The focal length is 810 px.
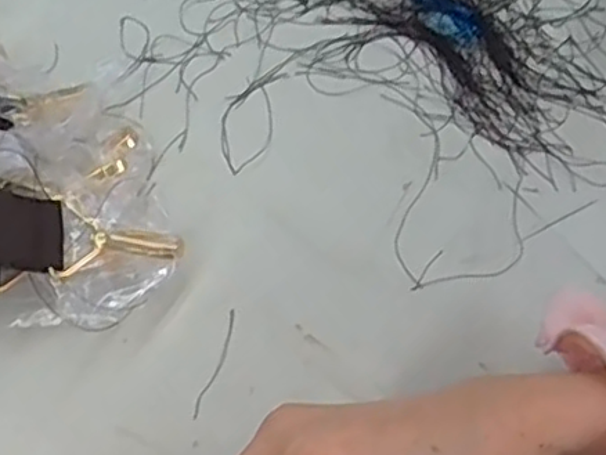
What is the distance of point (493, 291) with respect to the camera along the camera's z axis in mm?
411

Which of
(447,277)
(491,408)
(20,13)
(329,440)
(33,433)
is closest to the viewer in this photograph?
(329,440)

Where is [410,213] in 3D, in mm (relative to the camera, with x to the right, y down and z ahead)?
(55, -7, 427)

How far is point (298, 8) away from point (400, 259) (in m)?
0.171

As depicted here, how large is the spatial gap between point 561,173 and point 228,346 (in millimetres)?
204

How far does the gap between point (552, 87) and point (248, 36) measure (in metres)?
0.177

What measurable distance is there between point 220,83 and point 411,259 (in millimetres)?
144

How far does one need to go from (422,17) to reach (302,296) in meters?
0.196

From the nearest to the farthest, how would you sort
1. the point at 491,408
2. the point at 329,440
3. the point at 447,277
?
the point at 329,440, the point at 491,408, the point at 447,277

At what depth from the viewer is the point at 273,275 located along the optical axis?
399mm

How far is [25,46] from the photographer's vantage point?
45.0 cm

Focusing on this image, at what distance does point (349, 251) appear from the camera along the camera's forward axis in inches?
16.24

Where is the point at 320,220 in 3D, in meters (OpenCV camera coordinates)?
(0.009, -0.003, 0.419)

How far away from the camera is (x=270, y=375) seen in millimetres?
376

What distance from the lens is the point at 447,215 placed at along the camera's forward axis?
42.7 cm

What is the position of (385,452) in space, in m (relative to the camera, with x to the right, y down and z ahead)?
(0.022, 0.062, 0.223)

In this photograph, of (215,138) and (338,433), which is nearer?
(338,433)

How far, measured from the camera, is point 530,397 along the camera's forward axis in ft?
0.835

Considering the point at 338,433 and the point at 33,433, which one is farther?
the point at 33,433

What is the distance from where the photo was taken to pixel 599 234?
16.97 inches

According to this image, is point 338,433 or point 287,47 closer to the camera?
point 338,433

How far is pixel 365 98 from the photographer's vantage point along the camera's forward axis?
0.458 m

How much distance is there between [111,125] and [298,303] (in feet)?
0.444
